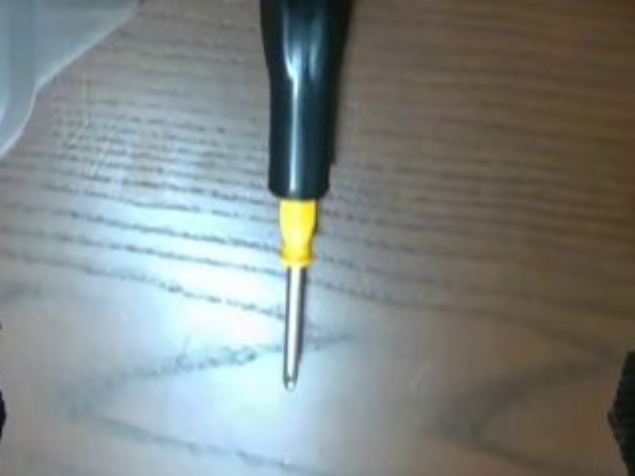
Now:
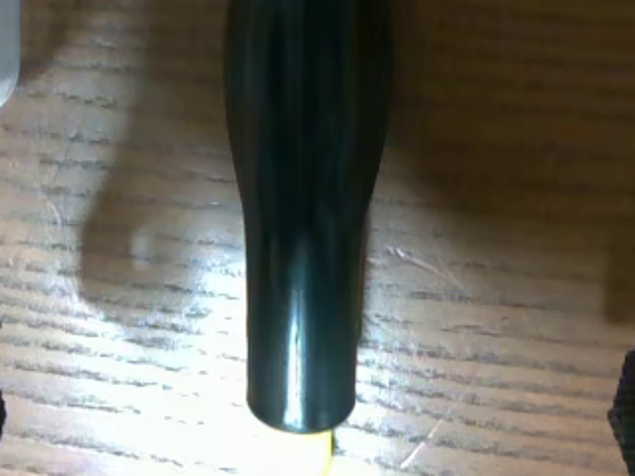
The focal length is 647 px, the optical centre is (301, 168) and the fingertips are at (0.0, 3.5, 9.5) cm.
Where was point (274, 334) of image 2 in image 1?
[285, 136]
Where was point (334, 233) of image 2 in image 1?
[319, 88]
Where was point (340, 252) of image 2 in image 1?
[322, 99]
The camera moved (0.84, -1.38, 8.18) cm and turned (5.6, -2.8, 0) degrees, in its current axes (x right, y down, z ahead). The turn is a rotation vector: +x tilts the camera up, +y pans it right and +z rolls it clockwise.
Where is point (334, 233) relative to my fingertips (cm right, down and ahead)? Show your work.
In image 1: (319, 88)
Lens distortion: small
Corrected for the turn = (319, 88) rotated by (-5.6, 2.8, 0) degrees = (350, 152)
Shift in y = 152 − 233 = -81 px
Pixels from centre = 152 − 168 = -16 px
Depth = (focal length × move down − pixels from centre × move ahead) ÷ shift = (647 × (-1.38) − (-16) × 8.18) ÷ (-81) = (-892.86 − (-130.88)) ÷ (-81) = -761.98 ÷ (-81) = 9.4 cm
Right of the camera = (x − centre x) × depth ÷ focal length = (334 − 301) × 9.4 ÷ 647 = 0.5 cm
Down from the camera = (y − centre y) × depth ÷ focal length = (233 − 168) × 9.4 ÷ 647 = 0.9 cm
From the fingertips = (right, down, depth) − fingertips = (0.5, 0.9, 9.4) − (0.0, 3.5, 9.5) = (0.5, -2.6, -0.1) cm
Would closing now pinch that exact spot? no
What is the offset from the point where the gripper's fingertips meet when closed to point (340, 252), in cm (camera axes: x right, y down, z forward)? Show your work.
In image 1: (322, 99)
Lens distortion: small
Corrected for the turn = (322, 99) rotated by (-5.6, 2.8, 0) degrees = (354, 162)
Shift in y = 162 − 252 = -90 px
Pixels from centre = 162 − 168 = -6 px
Depth = (focal length × move down − pixels from centre × move ahead) ÷ shift = (647 × (-1.38) − (-6) × 8.18) ÷ (-90) = (-892.86 − (-49.08)) ÷ (-90) = -843.78 ÷ (-90) = 9.4 cm
Right of the camera = (x − centre x) × depth ÷ focal length = (340 − 301) × 9.4 ÷ 647 = 0.6 cm
Down from the camera = (y − centre y) × depth ÷ focal length = (252 − 168) × 9.4 ÷ 647 = 1.2 cm
From the fingertips = (right, down, depth) − fingertips = (0.6, 1.2, 9.4) − (0.0, 3.5, 9.5) = (0.6, -2.3, -0.1) cm
Would closing now pinch that exact spot? no
